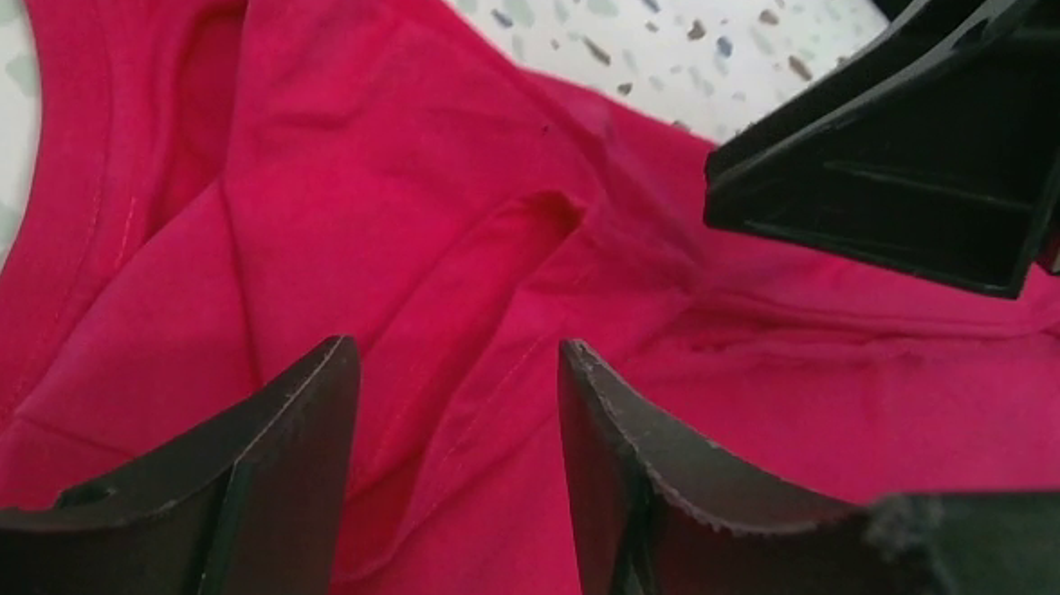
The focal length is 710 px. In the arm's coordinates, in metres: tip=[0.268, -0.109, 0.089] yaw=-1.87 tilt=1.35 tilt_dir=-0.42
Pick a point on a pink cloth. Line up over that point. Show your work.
Pink cloth: at (289, 155)
Going straight down, the gripper lands at: (340, 425)
Offset right in the image ≈ -0.030 m
Offset up in the image ≈ 0.073 m
Image right, in the arm's axes = (cos(yaw), sin(yaw)) = (cos(-1.87), sin(-1.87)) = (-0.295, -0.956)
Image up, in the arm's axes = (-sin(yaw), cos(yaw)) = (0.956, -0.295)
Move = offset right * image right + offset up * image up = -0.030 * (-0.295, -0.956) + 0.073 * (0.956, -0.295) = (0.079, 0.007) m
Goal = tip + move = (0.268, -0.109) + (0.079, 0.007) = (0.347, -0.102) m
Length of the move = sqrt(0.079^2 + 0.007^2) = 0.079 m
Lined up already (within 0.02 m)? 0.079 >= 0.02, so no
